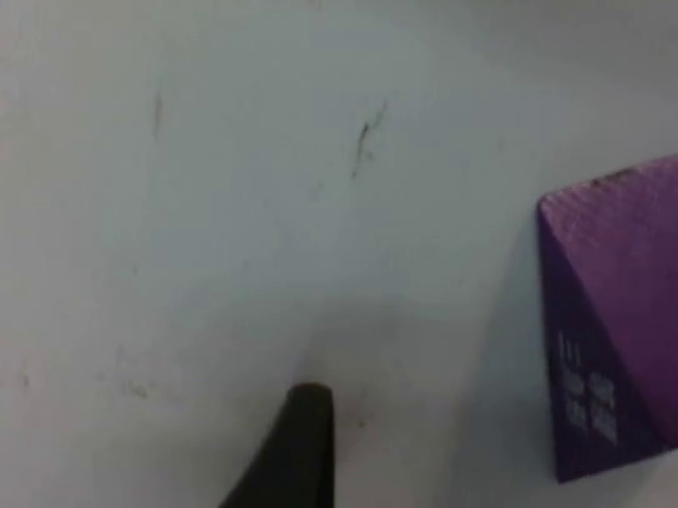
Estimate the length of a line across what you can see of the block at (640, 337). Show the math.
Physical size ≈ 4.6 cm
Edges: (628, 168), (649, 457)
Apparent size = √((649 - 628)² + (457 - 168)²) = 290 px
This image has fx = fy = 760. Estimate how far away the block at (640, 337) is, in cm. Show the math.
Distance = focal length · physical size / apparent size = 760 · 4.6 / 290 = 12.1 cm
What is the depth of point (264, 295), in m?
0.111
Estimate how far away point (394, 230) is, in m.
0.114
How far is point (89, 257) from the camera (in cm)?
10.1
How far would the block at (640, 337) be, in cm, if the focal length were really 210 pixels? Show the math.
Distance = focal length · physical size / apparent size = 210 · 4.6 / 290 = 3.3 cm
